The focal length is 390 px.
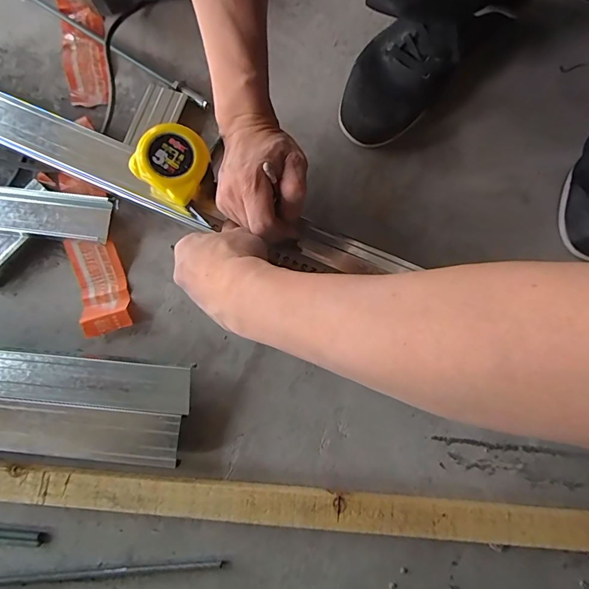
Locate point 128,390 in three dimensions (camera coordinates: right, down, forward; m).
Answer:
(-0.164, 0.095, 0.385)

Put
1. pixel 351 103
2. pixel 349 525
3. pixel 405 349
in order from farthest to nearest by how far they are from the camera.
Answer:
pixel 351 103 → pixel 349 525 → pixel 405 349

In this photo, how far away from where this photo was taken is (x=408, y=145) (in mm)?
449

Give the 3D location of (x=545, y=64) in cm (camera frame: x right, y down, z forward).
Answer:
(30.2, -27.7, 45.6)

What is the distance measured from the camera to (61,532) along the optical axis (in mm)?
390

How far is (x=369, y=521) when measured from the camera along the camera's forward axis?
36.7cm

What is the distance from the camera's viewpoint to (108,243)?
42.0 centimetres

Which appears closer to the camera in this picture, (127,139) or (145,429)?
(145,429)

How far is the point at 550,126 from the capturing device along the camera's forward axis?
0.43 m

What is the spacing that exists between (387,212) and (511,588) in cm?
39.4

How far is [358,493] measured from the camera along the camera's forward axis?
377mm

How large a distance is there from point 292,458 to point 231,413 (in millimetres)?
78

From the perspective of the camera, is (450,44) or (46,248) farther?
(46,248)

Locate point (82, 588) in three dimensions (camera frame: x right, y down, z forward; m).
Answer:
(-0.206, 0.284, 0.381)

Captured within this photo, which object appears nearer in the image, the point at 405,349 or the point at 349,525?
the point at 405,349

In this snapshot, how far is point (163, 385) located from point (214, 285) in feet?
0.50

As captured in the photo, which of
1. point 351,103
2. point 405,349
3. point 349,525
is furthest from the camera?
point 351,103

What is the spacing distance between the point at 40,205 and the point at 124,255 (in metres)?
0.10

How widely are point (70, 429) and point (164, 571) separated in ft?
0.55

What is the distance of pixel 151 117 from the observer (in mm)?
445

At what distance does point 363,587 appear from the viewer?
1.229ft

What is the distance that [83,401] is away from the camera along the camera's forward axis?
1.270ft

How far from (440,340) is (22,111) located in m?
0.50
